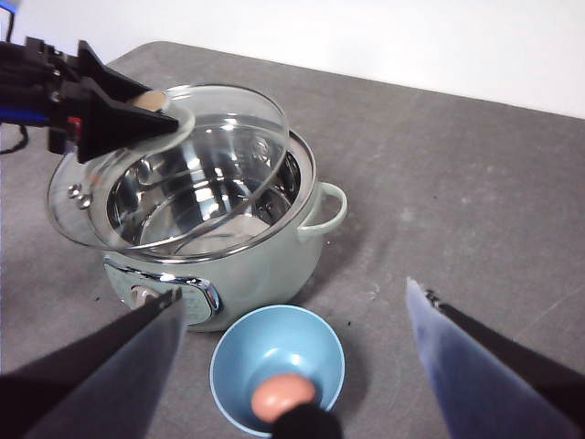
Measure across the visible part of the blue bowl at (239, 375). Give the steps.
Physical size ≈ 12.1 cm
Edges: (213, 396), (338, 339)
Apparent size = sqrt((338 - 213)^2 + (396 - 339)^2) = 137 px
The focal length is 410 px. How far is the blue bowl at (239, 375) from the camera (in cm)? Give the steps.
Depth = focal length * physical size / apparent size = 410 * 12.1 / 137 = 36.2 cm
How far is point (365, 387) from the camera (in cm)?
40.4
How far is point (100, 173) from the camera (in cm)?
43.3
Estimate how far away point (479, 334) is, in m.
0.10
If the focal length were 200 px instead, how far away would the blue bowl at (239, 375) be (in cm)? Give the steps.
Depth = focal length * physical size / apparent size = 200 * 12.1 / 137 = 17.7 cm
